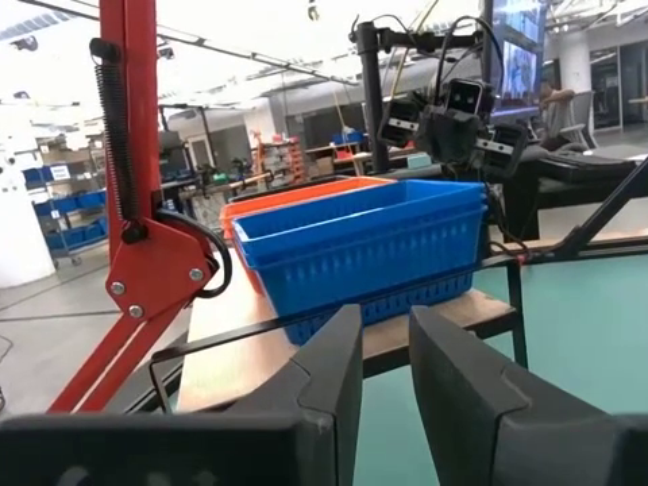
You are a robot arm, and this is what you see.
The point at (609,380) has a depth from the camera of 33.4 cm.
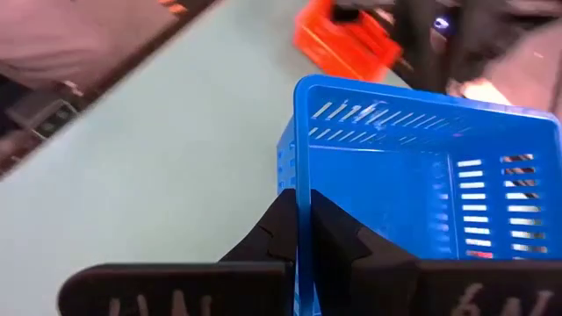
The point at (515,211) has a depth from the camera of 17.3 cm.
